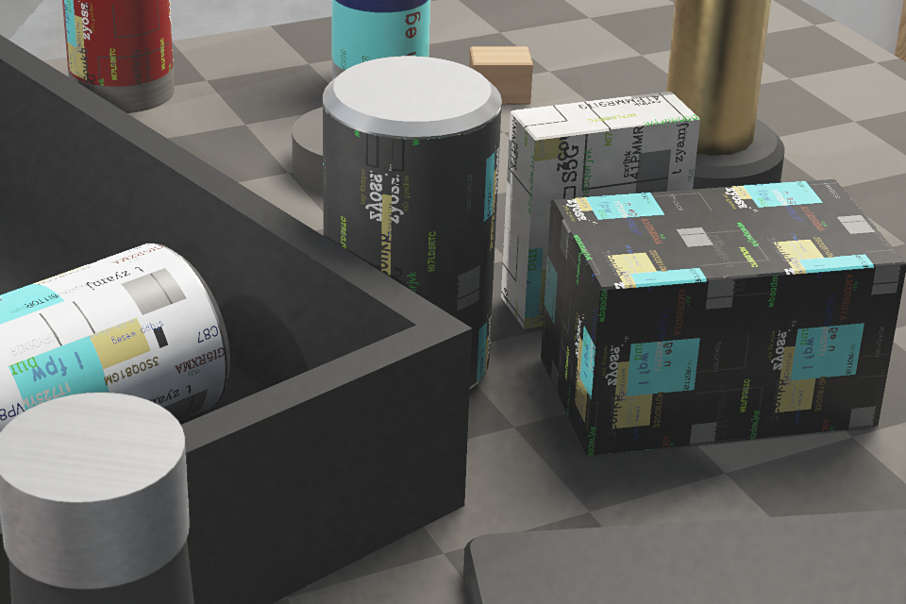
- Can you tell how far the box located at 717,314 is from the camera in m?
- 0.670 meters
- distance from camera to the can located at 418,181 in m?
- 0.662 meters
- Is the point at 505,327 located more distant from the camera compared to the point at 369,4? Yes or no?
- no
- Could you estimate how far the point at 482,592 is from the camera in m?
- 0.604 meters
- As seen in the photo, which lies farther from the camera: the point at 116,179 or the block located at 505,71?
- the block located at 505,71
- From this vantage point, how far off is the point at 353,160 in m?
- 0.665 meters
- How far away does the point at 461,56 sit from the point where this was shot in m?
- 1.011 meters
